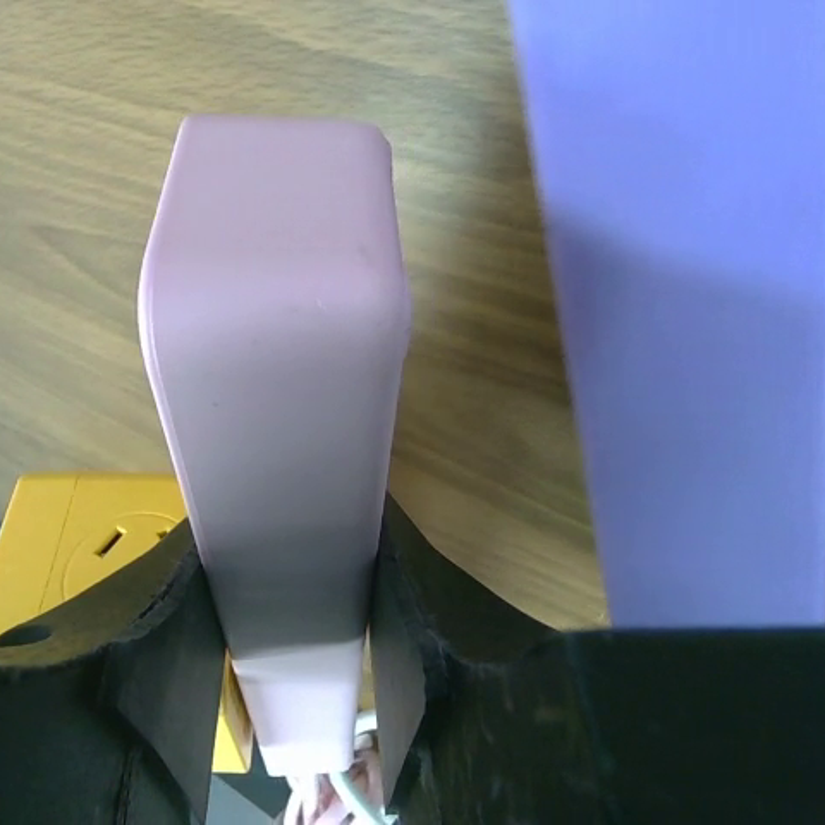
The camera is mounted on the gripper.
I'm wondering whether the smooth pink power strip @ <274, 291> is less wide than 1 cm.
No
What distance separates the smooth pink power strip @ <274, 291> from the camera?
The smooth pink power strip @ <274, 291> sits about 7.0 cm away.
